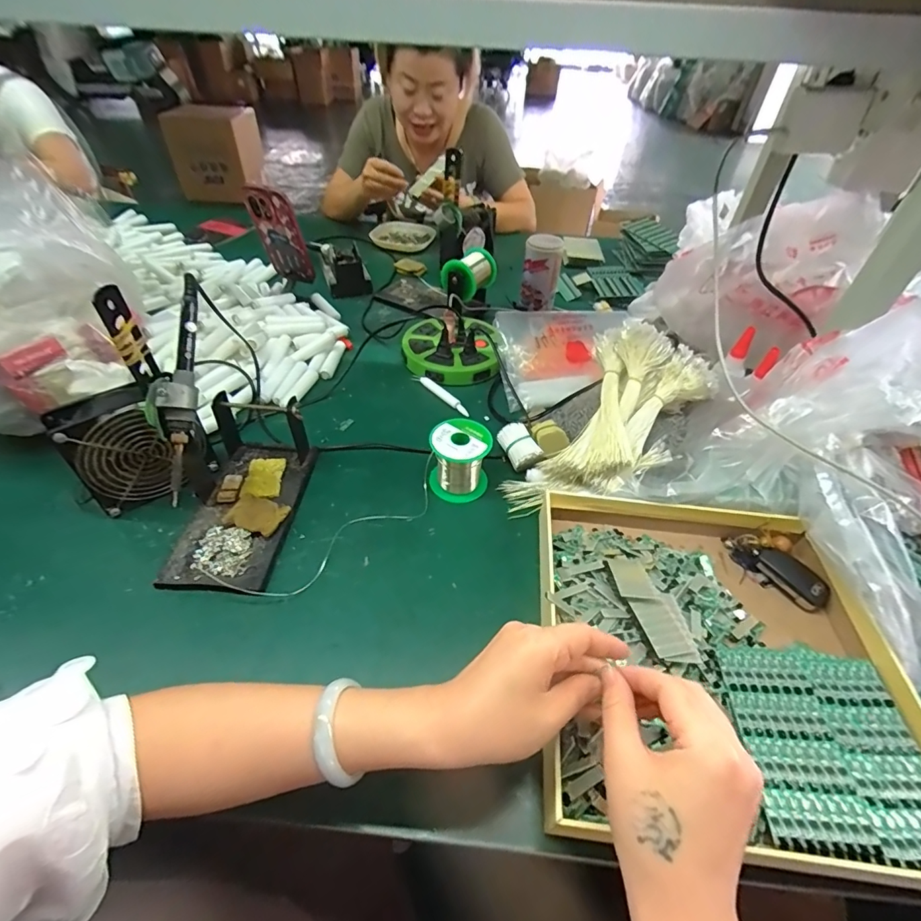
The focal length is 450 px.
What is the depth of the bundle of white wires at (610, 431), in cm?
52.6
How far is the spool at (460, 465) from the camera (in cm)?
52.7
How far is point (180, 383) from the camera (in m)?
0.391
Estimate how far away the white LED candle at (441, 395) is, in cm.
66.3
